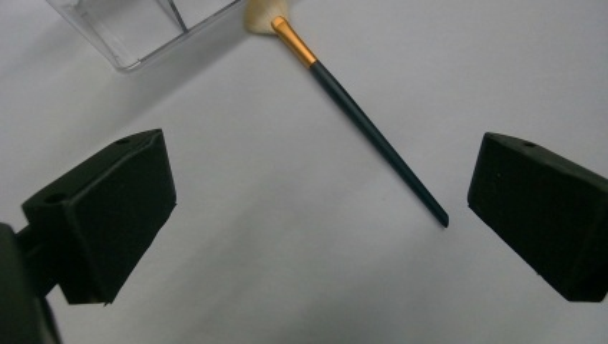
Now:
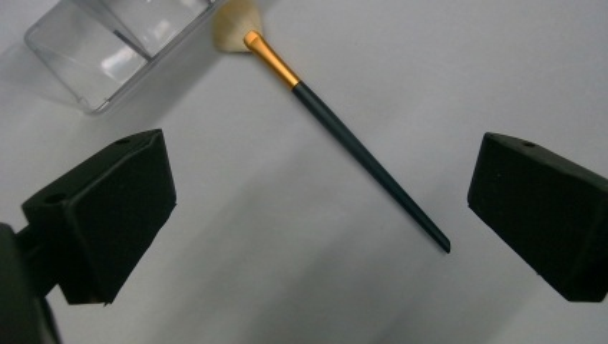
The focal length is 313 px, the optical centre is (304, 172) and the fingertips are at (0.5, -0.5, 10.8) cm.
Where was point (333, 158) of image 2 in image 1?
[341, 131]
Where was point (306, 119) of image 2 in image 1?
[318, 95]
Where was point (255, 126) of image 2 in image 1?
[273, 97]
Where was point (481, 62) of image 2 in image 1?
[478, 62]
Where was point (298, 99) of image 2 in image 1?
[314, 76]
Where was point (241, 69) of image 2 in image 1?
[265, 48]
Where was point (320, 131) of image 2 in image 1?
[331, 106]
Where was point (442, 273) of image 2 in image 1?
[441, 247]
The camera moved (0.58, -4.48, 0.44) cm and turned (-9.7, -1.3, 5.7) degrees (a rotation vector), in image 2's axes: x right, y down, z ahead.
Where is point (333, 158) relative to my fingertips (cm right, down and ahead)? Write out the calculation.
In image 1: (341, 131)
Lens distortion: small
With the camera's turn undone = (341, 131) rotated by (9.7, 1.3, -5.7) degrees = (343, 71)
Disparity in y = 71 - 158 = -87 px
Pixels from centre = 71 - 172 = -101 px
Depth = (focal length · move down - pixels from centre · move ahead) / disparity = (313 · (-4.48) - (-101) · 0.44) / (-87) = (-1402.24 - (-44.44)) / (-87) = -1357.8 / (-87) = 15.6 cm
Right of the camera = (x - centre x) · depth / focal length = (333 - 304) · 15.6 / 313 = 1.4 cm
Down from the camera = (y - centre y) · depth / focal length = (158 - 172) · 15.6 / 313 = -0.7 cm
From the fingertips = (right, down, depth) - fingertips = (1.4, -0.7, 15.6) - (0.5, -0.5, 10.8) = (0.9, -0.2, 4.8) cm
Between the fingers? no
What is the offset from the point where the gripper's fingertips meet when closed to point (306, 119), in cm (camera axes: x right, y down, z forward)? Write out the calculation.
In image 1: (318, 95)
Lens distortion: small
With the camera's turn undone = (318, 95) rotated by (9.7, 1.3, -5.7) degrees = (315, 34)
Disparity in y = 34 - 119 = -85 px
Pixels from centre = 34 - 172 = -138 px
Depth = (focal length · move down - pixels from centre · move ahead) / disparity = (313 · (-4.48) - (-138) · 0.44) / (-85) = (-1402.24 - (-60.72)) / (-85) = -1341.52 / (-85) = 15.8 cm
Right of the camera = (x - centre x) · depth / focal length = (306 - 304) · 15.8 / 313 = 0.1 cm
Down from the camera = (y - centre y) · depth / focal length = (119 - 172) · 15.8 / 313 = -2.7 cm
From the fingertips = (right, down, depth) - fingertips = (0.1, -2.7, 15.8) - (0.5, -0.5, 10.8) = (-0.4, -2.2, 5.0) cm
Between the fingers? no
